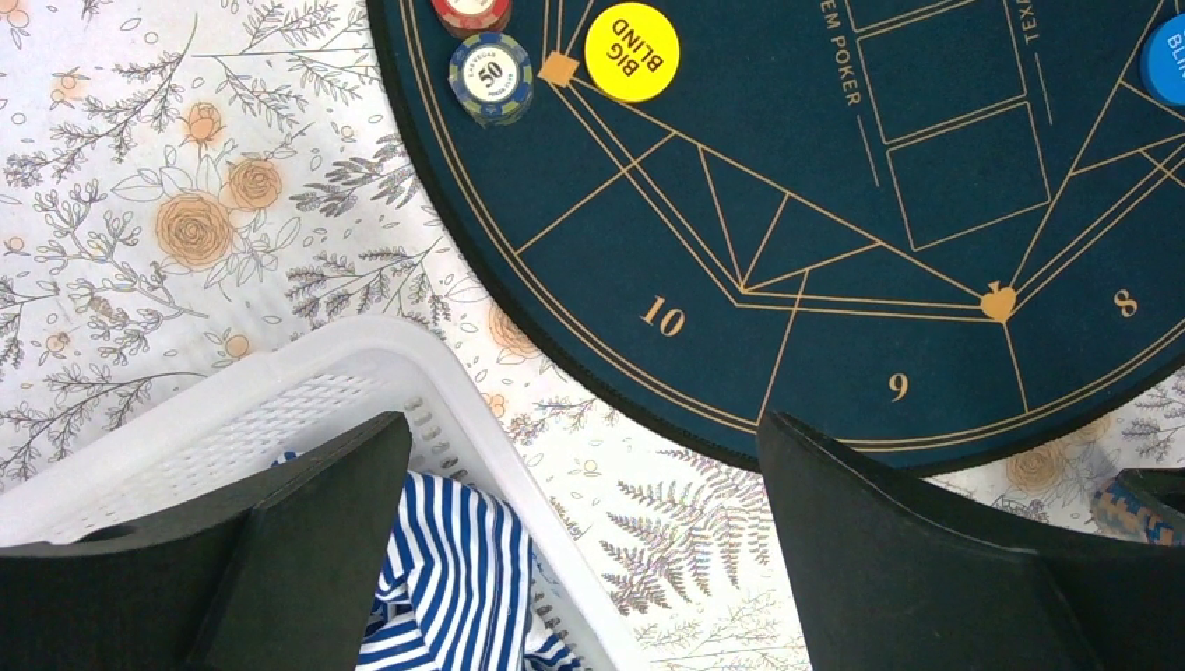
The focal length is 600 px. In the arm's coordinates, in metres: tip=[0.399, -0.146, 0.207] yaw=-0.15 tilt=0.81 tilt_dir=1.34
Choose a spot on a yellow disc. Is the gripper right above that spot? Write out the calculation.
Yellow disc: at (630, 42)
Spot straight below the gripper: (562, 351)
Offset right in the image ≈ 0.036 m
Offset up in the image ≈ 0.165 m
Image right, in the arm's axes = (cos(yaw), sin(yaw)) = (cos(-0.15), sin(-0.15)) = (0.989, -0.149)
Image up, in the arm's axes = (-sin(yaw), cos(yaw)) = (0.149, 0.989)
Move = offset right × image right + offset up × image up = 0.036 × (0.989, -0.149) + 0.165 × (0.149, 0.989) = (0.060, 0.158) m
Goal = tip + move = (0.399, -0.146) + (0.060, 0.158) = (0.459, 0.012) m
Length of the move = √(0.060² + 0.158²) = 0.169 m
Lined up (within 0.02 m)? 0.169 ≥ 0.02, so no
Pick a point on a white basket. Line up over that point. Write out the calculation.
White basket: at (76, 495)
Spot straight below the gripper: (562, 351)
Offset right in the image ≈ -0.190 m
Offset up in the image ≈ -0.046 m
Image right, in the arm's axes = (cos(yaw), sin(yaw)) = (cos(-0.15), sin(-0.15)) = (0.989, -0.149)
Image up, in the arm's axes = (-sin(yaw), cos(yaw)) = (0.149, 0.989)
Move = offset right × image right + offset up × image up = -0.190 × (0.989, -0.149) + (-0.046) × (0.149, 0.989) = (-0.195, -0.017) m
Goal = tip + move = (0.399, -0.146) + (-0.195, -0.017) = (0.204, -0.163) m
Length of the move = √((-0.195)² + (-0.017)²) = 0.196 m
Lined up already (within 0.02 m)? 0.196 ≥ 0.02, so no
